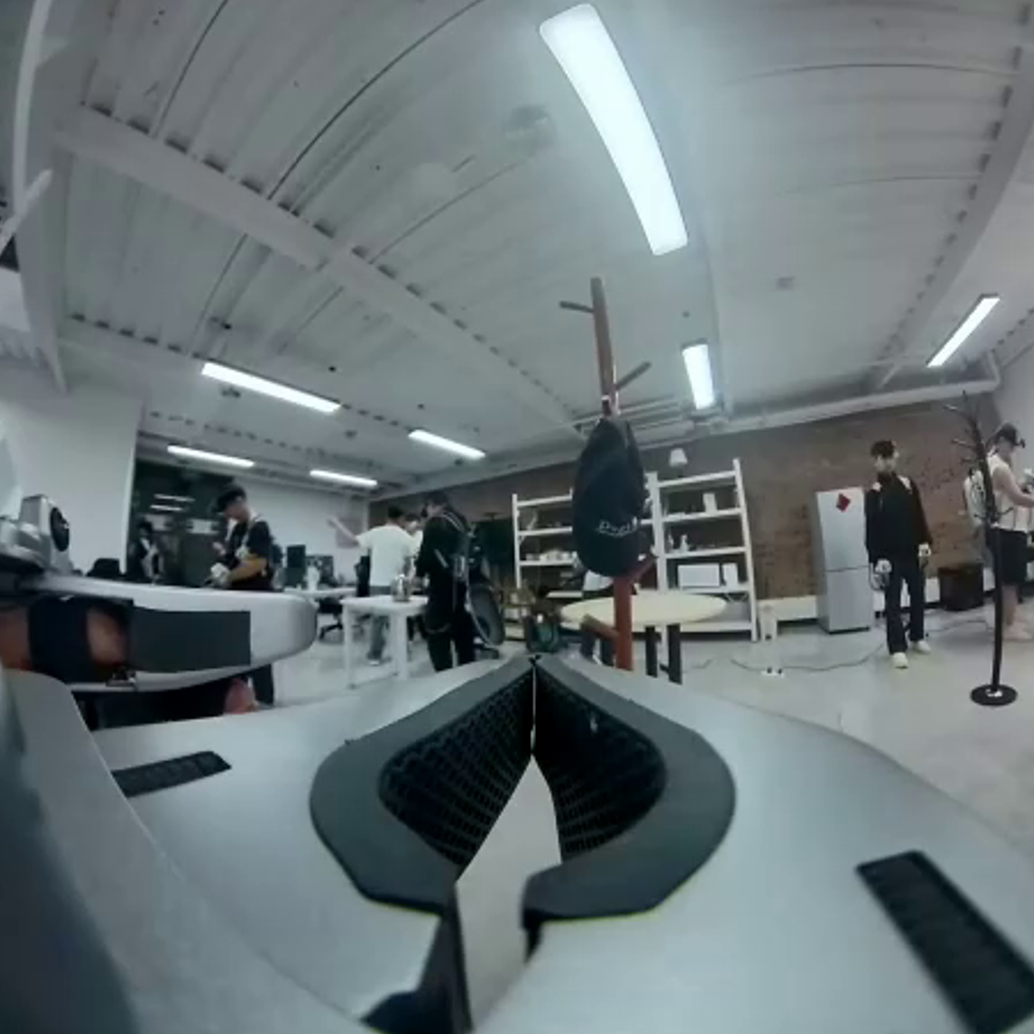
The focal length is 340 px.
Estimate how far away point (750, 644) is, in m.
3.023
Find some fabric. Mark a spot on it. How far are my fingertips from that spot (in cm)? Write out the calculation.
Where the fingertips would meet: at (509, 658), depth ≈ 10.7 cm
Fabric: at (612, 541), depth ≈ 56.3 cm
Forward = object depth - fingertip depth = 56.3 - 10.7 = 45.6 cm
Right of the fingertips ≈ 14.2 cm
Down from the fingertips ≈ 2.2 cm
Total distance = √(forward² + right² + down²) = √(45.6² + 14.2² + 2.2²) = 47.8 cm
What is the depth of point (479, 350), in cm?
280.4
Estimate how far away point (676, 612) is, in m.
1.638
